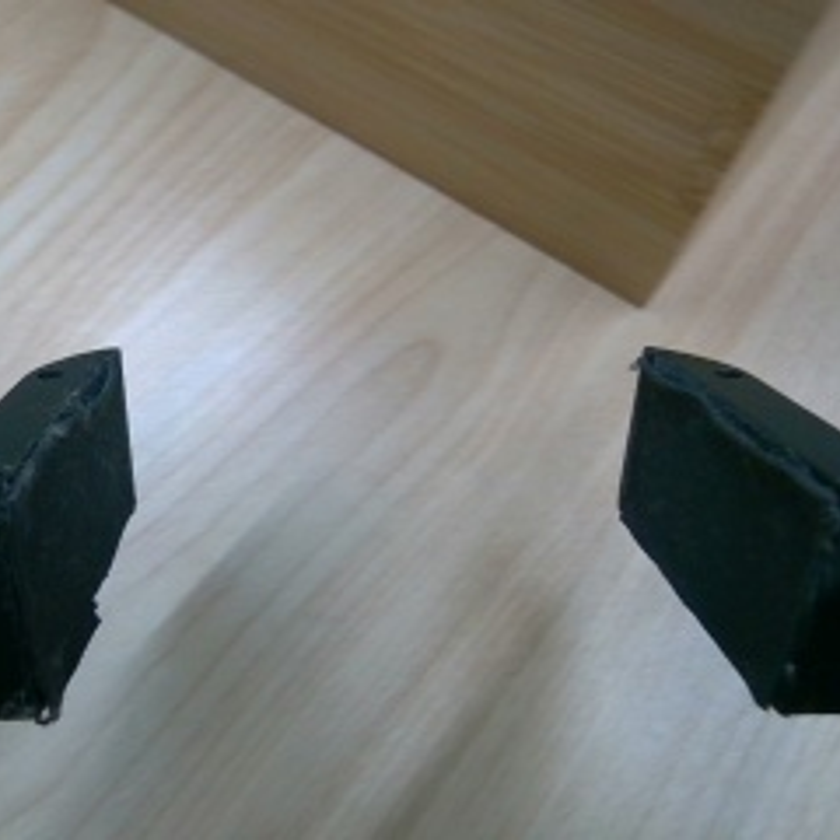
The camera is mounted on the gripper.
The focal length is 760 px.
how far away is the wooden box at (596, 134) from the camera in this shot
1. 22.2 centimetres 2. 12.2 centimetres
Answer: 2
